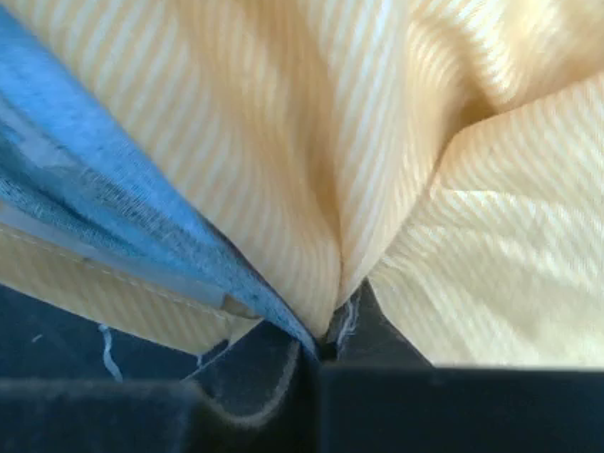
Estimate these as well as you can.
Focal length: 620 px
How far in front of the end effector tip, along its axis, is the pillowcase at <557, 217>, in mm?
30 millimeters

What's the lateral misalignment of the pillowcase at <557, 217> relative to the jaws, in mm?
right: 65 millimeters

